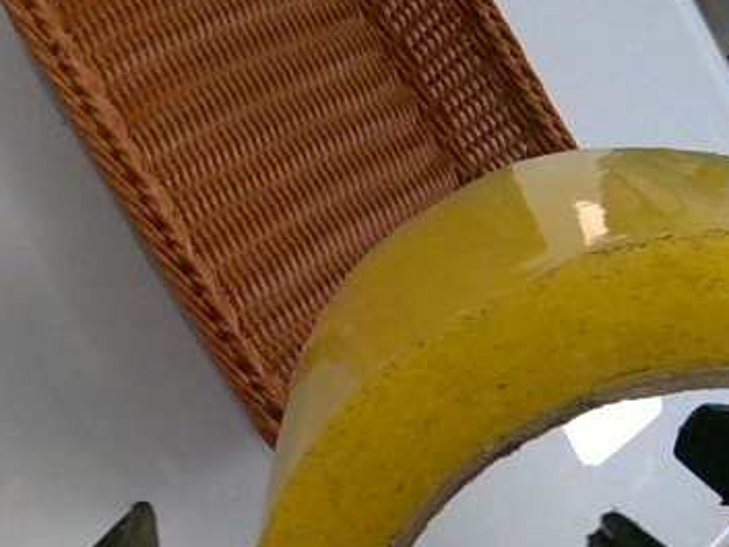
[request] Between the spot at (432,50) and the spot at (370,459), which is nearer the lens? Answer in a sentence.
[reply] I'd say the spot at (370,459).
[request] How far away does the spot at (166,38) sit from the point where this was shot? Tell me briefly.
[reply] Depth: 17.5 in.
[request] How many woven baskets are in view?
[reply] There is one woven basket in view.
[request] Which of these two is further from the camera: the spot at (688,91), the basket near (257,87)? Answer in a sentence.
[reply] The spot at (688,91) is deeper.
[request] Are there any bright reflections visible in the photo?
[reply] Yes, on the shiny surfaces
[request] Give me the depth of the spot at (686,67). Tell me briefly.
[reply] 26.4 in, roughly.
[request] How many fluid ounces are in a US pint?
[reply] 16 fluid ounces
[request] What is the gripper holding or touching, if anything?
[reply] Possibly the roll of tape; it's unclear
